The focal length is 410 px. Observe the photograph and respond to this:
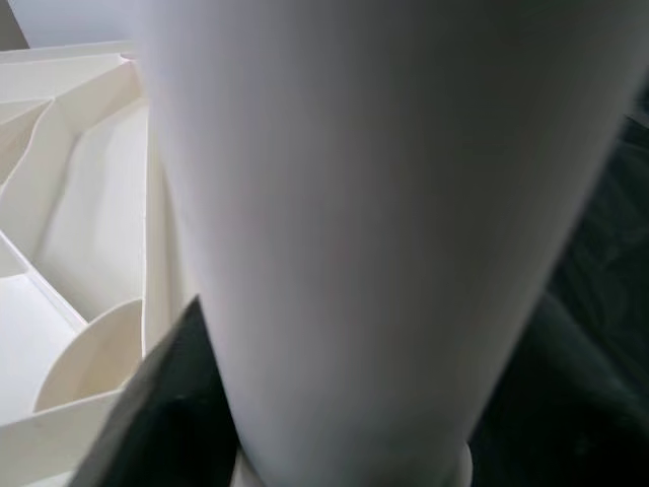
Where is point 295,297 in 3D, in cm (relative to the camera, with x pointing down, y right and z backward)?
(0.8, -0.4, -5.1)

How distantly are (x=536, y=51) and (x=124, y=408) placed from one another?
6.7 cm

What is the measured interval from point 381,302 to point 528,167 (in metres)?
0.022

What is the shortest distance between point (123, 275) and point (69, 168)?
0.457 feet

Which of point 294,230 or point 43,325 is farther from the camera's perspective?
point 43,325

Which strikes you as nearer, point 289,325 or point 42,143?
point 289,325

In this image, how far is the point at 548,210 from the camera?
4.7 cm

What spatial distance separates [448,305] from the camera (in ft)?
0.165

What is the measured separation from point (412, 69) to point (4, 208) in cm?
25.8

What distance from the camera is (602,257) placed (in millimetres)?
203

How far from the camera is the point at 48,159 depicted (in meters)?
0.270

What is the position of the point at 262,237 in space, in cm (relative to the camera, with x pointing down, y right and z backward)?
(0.0, -0.7, -4.8)

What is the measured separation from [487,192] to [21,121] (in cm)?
34.7

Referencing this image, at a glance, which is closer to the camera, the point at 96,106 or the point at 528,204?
the point at 528,204

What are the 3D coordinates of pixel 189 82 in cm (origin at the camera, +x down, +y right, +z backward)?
(-1.7, -1.5, -4.5)

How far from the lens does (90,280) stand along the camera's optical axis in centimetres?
17.6

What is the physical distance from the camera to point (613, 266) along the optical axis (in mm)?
198

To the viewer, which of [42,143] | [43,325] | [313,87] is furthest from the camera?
[42,143]

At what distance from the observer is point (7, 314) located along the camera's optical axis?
16.2cm

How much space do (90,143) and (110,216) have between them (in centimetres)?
11.5

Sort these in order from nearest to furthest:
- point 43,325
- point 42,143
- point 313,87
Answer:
1. point 313,87
2. point 43,325
3. point 42,143

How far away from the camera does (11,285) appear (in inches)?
6.96

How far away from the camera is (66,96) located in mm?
329
